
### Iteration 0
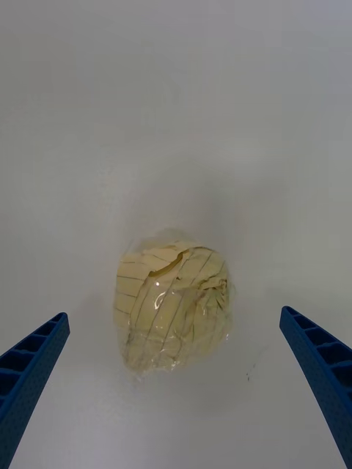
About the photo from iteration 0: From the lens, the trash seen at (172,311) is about 12.4 centimeters away.

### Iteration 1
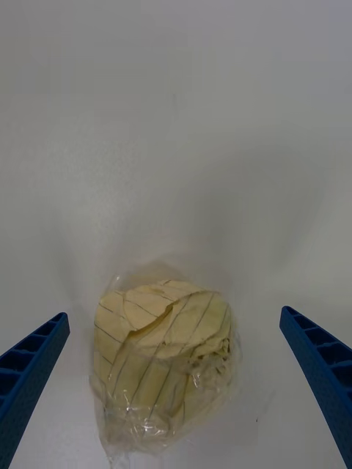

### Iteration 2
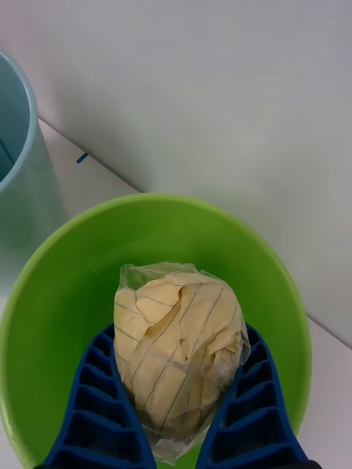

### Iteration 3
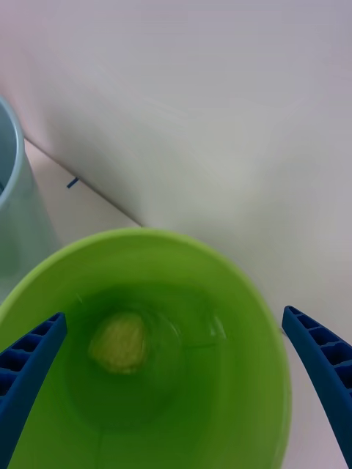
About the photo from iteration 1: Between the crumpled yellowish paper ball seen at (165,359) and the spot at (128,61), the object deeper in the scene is the spot at (128,61).
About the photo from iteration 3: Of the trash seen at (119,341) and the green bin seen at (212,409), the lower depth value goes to the green bin.
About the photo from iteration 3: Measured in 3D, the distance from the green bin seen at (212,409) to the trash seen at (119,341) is 11.6 centimeters.
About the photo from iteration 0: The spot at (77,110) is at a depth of 16.8 centimeters.
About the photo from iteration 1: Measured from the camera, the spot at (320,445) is 17.7 centimeters away.
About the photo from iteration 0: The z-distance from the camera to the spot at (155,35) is 17.1 centimeters.
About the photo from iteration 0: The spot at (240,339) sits 19.4 centimeters from the camera.
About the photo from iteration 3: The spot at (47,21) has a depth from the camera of 24.1 centimeters.
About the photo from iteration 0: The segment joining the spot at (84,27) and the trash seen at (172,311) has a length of 16.8 centimeters.
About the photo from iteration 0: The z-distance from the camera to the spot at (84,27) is 16.5 centimeters.
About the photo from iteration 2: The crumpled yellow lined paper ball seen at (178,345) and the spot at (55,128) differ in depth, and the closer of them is the crumpled yellow lined paper ball seen at (178,345).
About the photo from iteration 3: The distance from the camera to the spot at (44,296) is 18.1 centimeters.
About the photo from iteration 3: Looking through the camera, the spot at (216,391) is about 23.2 centimeters away.
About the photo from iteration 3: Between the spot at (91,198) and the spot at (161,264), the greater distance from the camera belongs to the spot at (91,198).
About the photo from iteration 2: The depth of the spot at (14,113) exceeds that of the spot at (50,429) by 8.6 centimeters.
